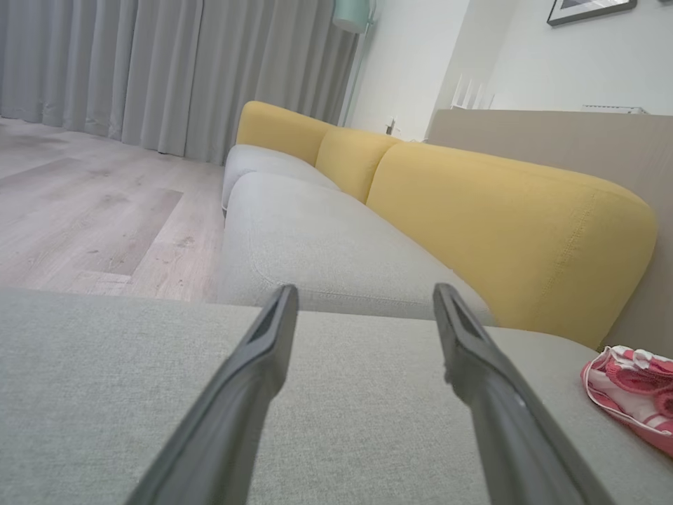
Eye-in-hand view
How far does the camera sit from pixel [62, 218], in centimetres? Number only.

136.3

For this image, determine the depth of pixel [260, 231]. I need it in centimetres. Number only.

77.3

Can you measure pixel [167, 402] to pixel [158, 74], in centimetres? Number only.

346.1

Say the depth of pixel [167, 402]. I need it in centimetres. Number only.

23.6

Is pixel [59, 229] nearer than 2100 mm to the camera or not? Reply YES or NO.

YES.

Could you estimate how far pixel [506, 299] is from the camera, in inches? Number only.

30.5

